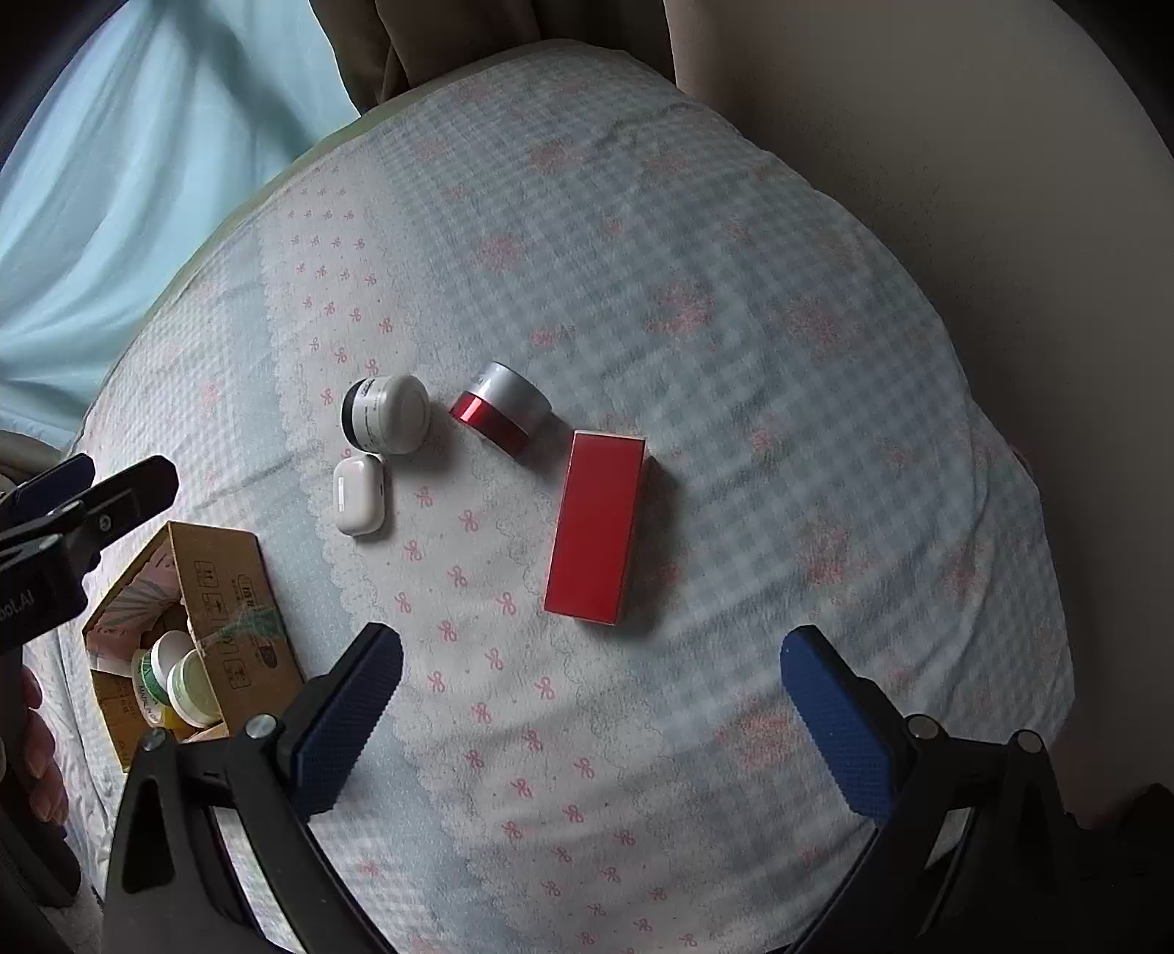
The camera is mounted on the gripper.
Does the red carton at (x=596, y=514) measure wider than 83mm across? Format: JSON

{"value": false}

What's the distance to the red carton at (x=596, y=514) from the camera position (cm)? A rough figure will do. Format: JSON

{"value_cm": 24}

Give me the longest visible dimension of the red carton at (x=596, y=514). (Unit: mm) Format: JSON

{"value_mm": 101}

